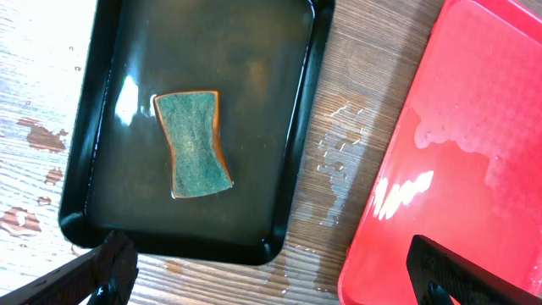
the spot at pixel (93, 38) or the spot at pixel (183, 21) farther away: the spot at pixel (183, 21)
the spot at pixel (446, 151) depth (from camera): 0.330 meters
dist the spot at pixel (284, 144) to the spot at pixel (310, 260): 0.134 meters
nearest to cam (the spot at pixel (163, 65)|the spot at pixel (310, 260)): the spot at pixel (163, 65)
